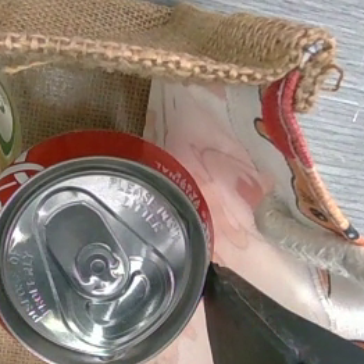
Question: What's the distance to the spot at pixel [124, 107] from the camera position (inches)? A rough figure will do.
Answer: 9 in

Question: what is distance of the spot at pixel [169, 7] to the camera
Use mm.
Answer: 233 mm

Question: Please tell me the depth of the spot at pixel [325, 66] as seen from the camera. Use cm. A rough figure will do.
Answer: 9 cm

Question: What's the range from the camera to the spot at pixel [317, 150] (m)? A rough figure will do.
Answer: 0.26 m

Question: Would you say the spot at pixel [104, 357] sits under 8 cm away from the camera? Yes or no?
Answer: No

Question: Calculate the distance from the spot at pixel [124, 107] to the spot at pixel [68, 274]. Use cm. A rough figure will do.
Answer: 13 cm

